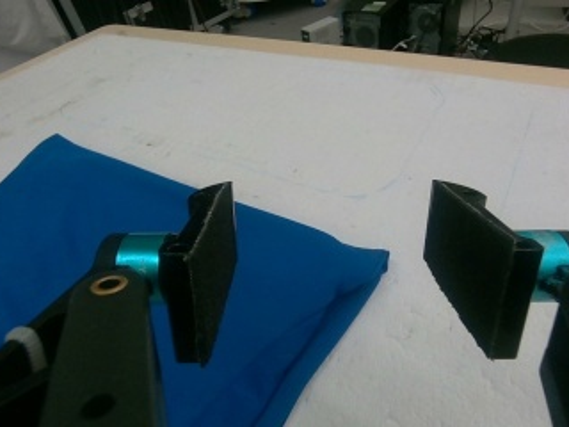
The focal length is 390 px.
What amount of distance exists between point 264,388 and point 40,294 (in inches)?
6.58

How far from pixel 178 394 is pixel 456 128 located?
0.28 metres

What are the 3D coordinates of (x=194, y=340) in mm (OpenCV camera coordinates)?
(-18, 26, 79)

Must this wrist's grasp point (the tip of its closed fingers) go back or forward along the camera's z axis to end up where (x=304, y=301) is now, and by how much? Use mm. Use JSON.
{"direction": "forward", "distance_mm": 93}

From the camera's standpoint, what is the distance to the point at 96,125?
415mm

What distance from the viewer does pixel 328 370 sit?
188 mm

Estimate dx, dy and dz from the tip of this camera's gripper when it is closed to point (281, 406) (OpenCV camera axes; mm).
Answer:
(-12, 82, 64)

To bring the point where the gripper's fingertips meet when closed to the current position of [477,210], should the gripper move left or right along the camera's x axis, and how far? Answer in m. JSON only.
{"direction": "right", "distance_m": 0.031}

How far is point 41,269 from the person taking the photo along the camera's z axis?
0.27 meters

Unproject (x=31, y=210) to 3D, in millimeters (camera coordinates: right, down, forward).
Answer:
(-206, -2, 316)

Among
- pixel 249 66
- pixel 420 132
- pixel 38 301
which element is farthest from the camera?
pixel 249 66

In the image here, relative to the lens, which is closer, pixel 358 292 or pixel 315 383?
pixel 315 383

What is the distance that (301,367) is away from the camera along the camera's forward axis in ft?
0.61

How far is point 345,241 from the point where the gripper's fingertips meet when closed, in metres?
0.14

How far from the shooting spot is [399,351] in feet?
0.62

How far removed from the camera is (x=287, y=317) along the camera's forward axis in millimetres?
201

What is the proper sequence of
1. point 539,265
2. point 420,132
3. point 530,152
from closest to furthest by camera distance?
point 539,265
point 530,152
point 420,132

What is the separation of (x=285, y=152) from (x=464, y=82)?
0.19m

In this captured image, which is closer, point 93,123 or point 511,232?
point 511,232

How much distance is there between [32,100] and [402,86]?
0.45m

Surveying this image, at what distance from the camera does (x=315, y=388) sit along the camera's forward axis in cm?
18.3

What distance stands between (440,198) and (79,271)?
24.4cm

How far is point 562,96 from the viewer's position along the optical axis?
0.32 m

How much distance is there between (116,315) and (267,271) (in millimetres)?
166

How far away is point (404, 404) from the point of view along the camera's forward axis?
6.76 inches

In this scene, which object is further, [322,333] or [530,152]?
[530,152]

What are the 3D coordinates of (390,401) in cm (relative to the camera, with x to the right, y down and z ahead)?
(4.8, 8.5, 17.4)
